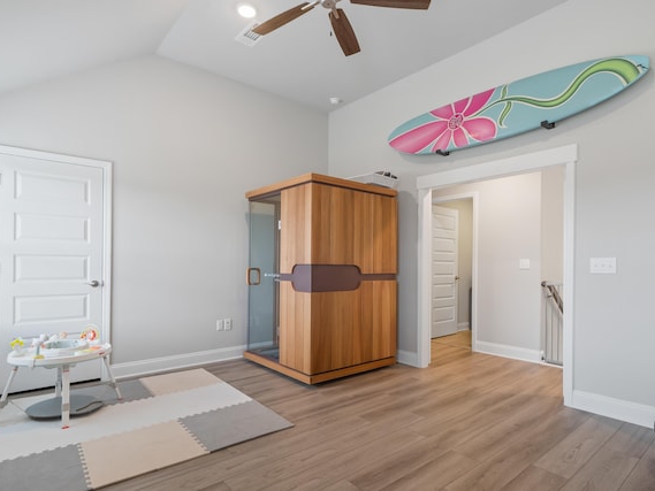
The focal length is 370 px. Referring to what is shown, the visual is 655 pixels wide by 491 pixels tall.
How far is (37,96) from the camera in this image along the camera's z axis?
3479 millimetres

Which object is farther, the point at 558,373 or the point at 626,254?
the point at 558,373

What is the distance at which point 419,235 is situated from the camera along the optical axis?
14.4ft

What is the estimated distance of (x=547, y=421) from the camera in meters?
2.79

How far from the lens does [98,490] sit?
6.44ft

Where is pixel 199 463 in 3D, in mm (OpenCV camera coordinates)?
(-752, 1292, 2212)

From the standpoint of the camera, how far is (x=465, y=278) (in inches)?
263

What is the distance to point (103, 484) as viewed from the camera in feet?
6.54

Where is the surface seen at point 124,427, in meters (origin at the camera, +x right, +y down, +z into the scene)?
(-1.43, 1.29, 2.67)

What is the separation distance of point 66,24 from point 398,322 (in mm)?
4250

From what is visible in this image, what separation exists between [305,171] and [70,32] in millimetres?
3054

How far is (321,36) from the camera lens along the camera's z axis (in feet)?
12.2

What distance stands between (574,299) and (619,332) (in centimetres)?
38

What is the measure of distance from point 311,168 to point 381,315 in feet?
8.07

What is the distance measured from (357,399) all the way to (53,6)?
3.74 meters

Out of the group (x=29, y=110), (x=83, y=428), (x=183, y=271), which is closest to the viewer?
(x=83, y=428)

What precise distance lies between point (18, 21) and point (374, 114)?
3.63 meters

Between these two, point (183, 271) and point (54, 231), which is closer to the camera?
point (54, 231)

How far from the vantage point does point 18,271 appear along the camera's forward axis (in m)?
3.38

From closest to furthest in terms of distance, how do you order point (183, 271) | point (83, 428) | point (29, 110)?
point (83, 428)
point (29, 110)
point (183, 271)

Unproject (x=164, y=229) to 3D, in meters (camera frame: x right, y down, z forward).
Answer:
(-1.81, -0.18, 4.16)

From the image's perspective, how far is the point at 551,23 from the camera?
3.24 metres

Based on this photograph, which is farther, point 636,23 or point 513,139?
point 513,139
